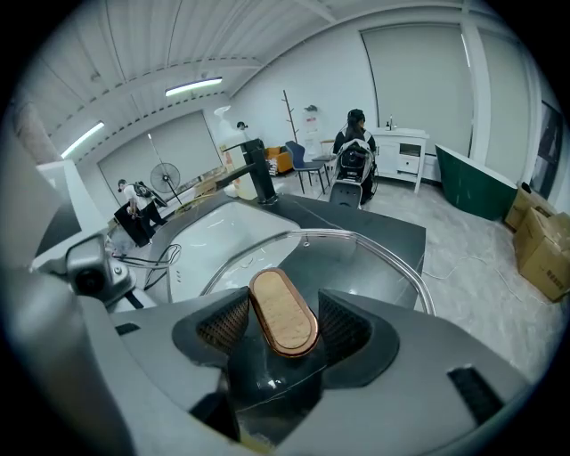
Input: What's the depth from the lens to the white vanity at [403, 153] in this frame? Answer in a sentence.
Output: Relative to the camera, the white vanity at [403, 153] sits at a depth of 127.8 centimeters.
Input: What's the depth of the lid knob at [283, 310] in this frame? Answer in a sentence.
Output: Relative to the camera, the lid knob at [283, 310] sits at a depth of 8.9 centimeters.
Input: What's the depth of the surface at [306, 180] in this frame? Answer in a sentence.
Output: Relative to the camera, the surface at [306, 180] sits at a depth of 249.7 centimeters.
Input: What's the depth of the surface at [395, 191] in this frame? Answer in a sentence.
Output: Relative to the camera, the surface at [395, 191] sits at a depth of 152.7 centimeters.
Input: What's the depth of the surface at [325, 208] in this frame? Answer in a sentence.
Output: Relative to the camera, the surface at [325, 208] sits at a depth of 30.3 centimeters.
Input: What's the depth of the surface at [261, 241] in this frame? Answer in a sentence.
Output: Relative to the camera, the surface at [261, 241] sits at a depth of 25.5 centimeters.
